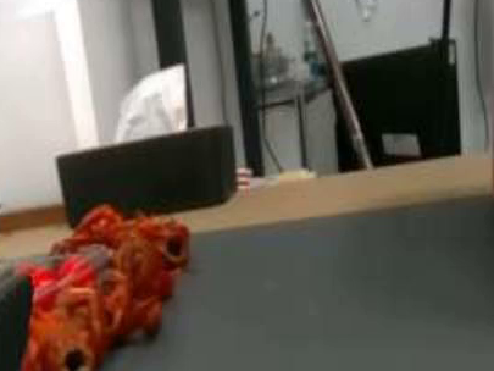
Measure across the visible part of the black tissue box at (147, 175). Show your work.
Physical size: about 23.9 cm
Opposite edges: (63, 190), (234, 161)
Apparent size = sqrt((234 - 63)^2 + (190 - 161)^2) = 173 px
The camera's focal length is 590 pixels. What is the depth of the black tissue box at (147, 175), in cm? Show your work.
Distance = focal length * physical size / apparent size = 590 * 23.9 / 173 = 81.5 cm
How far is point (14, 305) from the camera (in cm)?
11.5
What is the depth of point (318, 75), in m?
2.637
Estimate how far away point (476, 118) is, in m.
2.574
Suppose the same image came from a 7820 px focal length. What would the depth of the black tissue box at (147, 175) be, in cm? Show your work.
Distance = focal length * physical size / apparent size = 7820 * 23.9 / 173 = 1080.3 cm
